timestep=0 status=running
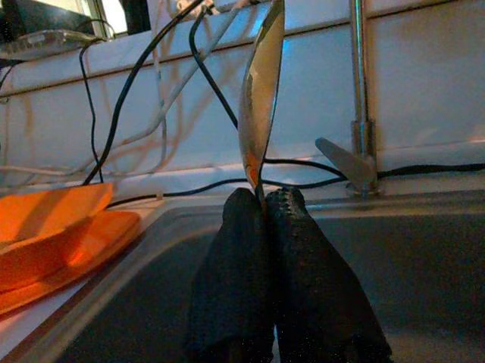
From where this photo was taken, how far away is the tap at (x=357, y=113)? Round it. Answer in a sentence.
The tap at (x=357, y=113) appears at a camera distance of 34 cm.
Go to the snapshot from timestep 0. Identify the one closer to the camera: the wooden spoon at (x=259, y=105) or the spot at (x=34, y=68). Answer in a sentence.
Looking at the wooden spoon at (x=259, y=105) and the spot at (x=34, y=68), what sits nearer the lens is the wooden spoon at (x=259, y=105).
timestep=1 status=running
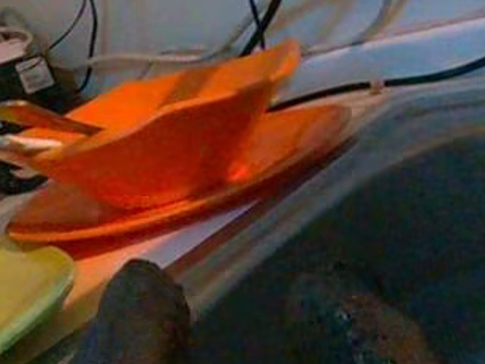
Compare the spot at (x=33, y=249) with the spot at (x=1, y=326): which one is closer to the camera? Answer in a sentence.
Measured from the camera, the closer of the spot at (x=33, y=249) and the spot at (x=1, y=326) is the spot at (x=1, y=326).
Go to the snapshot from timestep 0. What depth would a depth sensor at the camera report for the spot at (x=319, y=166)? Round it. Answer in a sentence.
Along the camera's viewing axis, the spot at (x=319, y=166) is 38 cm out.
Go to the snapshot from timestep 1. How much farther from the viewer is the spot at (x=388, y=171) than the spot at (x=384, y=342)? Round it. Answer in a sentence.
The extra depth of the spot at (x=388, y=171) over the spot at (x=384, y=342) is 28 cm.
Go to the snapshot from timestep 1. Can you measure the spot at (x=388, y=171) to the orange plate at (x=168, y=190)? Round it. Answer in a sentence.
The Euclidean distance from the spot at (x=388, y=171) to the orange plate at (x=168, y=190) measures 12 cm.
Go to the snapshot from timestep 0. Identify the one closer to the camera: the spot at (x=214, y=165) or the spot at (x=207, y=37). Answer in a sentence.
From the camera's viewpoint, the closer of the spot at (x=214, y=165) and the spot at (x=207, y=37) is the spot at (x=207, y=37).
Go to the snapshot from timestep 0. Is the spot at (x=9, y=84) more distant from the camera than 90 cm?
no
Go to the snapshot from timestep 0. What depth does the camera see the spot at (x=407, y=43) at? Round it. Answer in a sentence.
The distance between the camera and the spot at (x=407, y=43) comes out to 34 cm.
